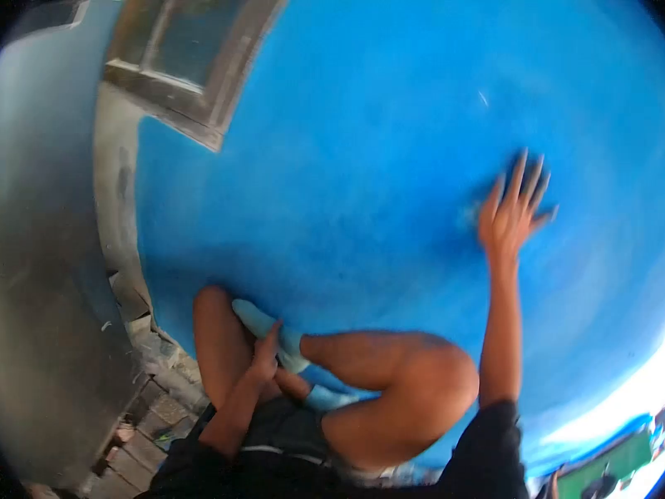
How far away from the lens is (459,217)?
373 mm

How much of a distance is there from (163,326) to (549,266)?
4.404 ft

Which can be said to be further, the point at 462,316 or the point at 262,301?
the point at 262,301

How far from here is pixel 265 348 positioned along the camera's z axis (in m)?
0.505

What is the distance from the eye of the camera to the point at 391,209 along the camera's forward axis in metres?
0.411

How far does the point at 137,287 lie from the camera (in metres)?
0.847

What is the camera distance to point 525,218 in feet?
1.035

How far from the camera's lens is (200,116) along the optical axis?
0.433 metres

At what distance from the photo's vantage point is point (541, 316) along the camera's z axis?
1.251ft

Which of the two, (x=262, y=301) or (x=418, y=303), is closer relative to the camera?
(x=418, y=303)

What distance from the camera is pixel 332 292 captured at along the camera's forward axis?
0.525 meters

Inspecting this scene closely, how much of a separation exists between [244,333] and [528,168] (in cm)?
63.4

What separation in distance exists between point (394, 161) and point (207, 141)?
1.258ft

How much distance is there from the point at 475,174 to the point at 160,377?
1.231 m

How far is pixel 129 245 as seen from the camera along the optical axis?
751 mm

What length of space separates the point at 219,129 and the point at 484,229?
51.8cm

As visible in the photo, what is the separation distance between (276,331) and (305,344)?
0.236ft

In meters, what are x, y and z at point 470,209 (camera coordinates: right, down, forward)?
(0.218, -0.064, 0.358)

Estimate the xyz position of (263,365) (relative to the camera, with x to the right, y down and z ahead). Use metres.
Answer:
(-0.145, 0.241, 0.478)

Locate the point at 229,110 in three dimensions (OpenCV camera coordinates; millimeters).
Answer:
(-203, -271, 417)
